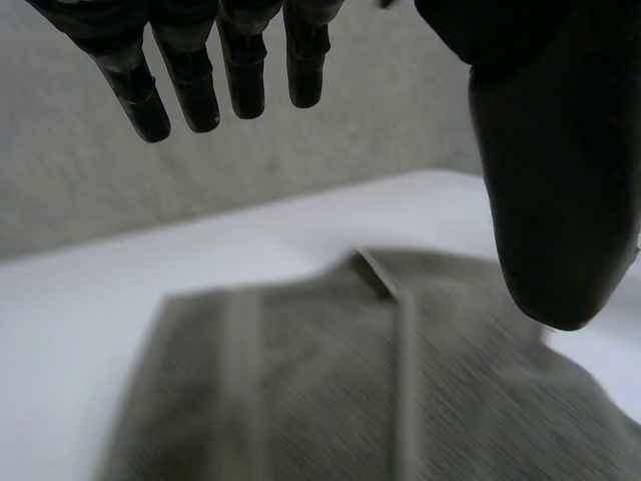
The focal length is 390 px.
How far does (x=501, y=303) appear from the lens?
357mm

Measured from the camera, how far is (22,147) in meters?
0.554

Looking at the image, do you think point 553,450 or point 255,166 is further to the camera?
point 255,166

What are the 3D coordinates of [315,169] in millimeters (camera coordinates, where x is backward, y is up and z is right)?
(-822, 154, -11)

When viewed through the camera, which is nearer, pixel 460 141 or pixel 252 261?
pixel 252 261

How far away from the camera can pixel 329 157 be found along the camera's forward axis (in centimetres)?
82.9

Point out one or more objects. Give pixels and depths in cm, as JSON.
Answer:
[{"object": "towel", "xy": [330, 381], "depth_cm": 27.8}]

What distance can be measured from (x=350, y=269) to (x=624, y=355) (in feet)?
0.867

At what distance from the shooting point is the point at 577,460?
21.1 centimetres

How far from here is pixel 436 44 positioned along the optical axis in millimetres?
888

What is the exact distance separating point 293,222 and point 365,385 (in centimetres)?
41.0

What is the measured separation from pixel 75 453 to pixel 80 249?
17.45 inches

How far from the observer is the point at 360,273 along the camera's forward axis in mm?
449

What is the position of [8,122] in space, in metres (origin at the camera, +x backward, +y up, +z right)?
(-0.538, 0.167, -0.432)

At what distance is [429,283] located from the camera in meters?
0.406

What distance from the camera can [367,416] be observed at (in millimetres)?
247

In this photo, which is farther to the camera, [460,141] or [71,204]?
[460,141]

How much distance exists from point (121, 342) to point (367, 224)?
385mm
